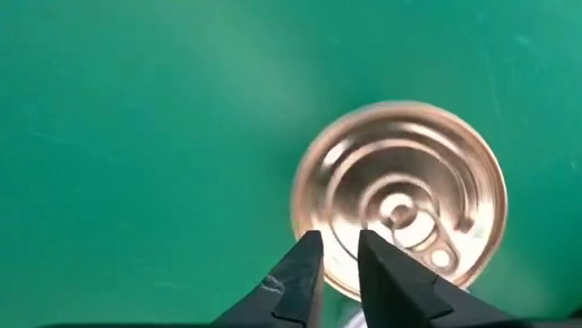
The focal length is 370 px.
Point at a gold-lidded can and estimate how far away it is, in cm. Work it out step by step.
Position in the image: (399, 176)
Edges: (291, 210), (504, 185)
Size in pixels = sqrt((504 - 291)**2 + (210 - 185)**2) = 214 px
Actual size ~ 9.1 cm
Distance from the camera = focal length * actual size / size in pixels = 370 * 9.1 / 214 = 15.7 cm
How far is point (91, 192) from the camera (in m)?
0.221
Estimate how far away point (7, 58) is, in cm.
21.1
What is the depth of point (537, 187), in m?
0.183
